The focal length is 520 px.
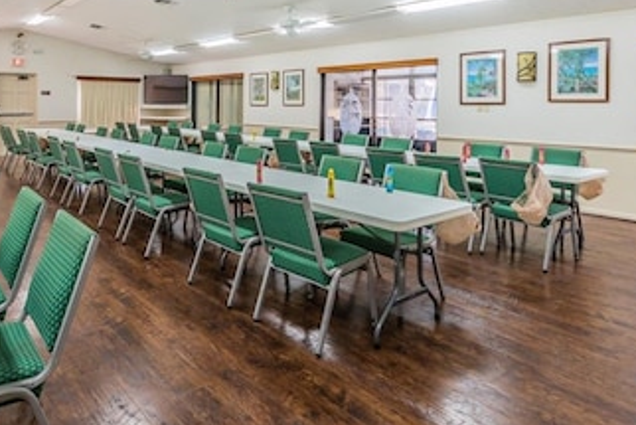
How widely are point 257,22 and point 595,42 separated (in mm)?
4530

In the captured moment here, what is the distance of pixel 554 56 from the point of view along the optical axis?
6960 millimetres

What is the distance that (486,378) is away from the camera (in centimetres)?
264

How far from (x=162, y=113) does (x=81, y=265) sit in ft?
40.0

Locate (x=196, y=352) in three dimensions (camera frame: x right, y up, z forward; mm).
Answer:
(-635, -701, 2635)

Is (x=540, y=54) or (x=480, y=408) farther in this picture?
(x=540, y=54)

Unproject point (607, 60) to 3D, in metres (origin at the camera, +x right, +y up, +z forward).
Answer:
(3.27, 1.82, 6.59)

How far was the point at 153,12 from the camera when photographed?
791cm

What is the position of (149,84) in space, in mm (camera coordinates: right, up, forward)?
(-4158, 3149, 11869)

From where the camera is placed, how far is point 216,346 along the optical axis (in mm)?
2716

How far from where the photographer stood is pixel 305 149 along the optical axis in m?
6.72

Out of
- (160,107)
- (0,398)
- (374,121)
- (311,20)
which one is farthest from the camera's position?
(160,107)

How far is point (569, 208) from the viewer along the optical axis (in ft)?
15.4

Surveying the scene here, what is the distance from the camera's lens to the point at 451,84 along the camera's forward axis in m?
7.98

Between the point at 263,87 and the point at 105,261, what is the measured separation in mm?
7472

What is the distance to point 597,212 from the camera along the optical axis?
22.6ft

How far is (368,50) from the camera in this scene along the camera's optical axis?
8.90 m

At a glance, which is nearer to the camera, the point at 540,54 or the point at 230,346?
the point at 230,346

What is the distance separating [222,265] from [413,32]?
220 inches

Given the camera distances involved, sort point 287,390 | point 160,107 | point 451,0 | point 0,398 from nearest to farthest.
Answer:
1. point 0,398
2. point 287,390
3. point 451,0
4. point 160,107

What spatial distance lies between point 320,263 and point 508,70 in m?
5.80

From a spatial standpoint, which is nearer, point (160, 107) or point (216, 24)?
point (216, 24)

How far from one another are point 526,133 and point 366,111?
110 inches
